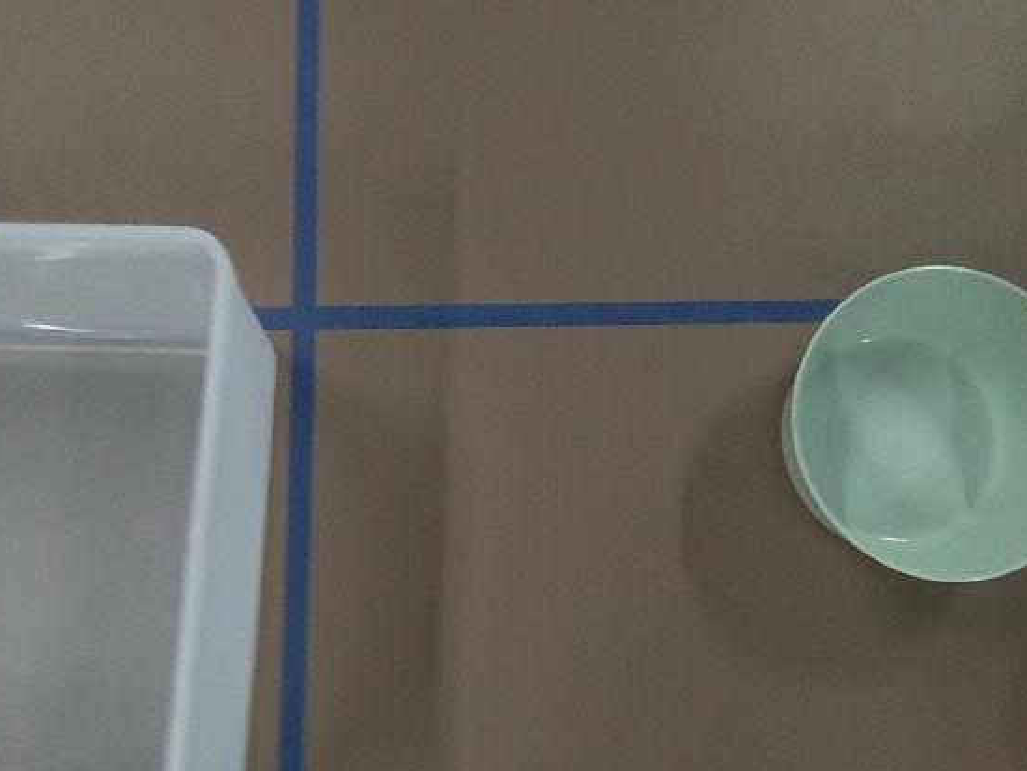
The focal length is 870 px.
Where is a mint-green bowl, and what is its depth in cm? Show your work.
Position in the image: (943, 415)
Edges: (880, 561), (1016, 287)
Size in pixels = √((1016 − 880)² + (561 − 287)²) = 306 px
Physical size ≈ 11.4 cm
Distance from the camera = focal length × physical size ÷ size in pixels = 870 × 11.4 ÷ 306 = 32.4 cm
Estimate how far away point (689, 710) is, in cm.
34.0
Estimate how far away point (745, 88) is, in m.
0.37
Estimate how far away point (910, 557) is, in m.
0.34
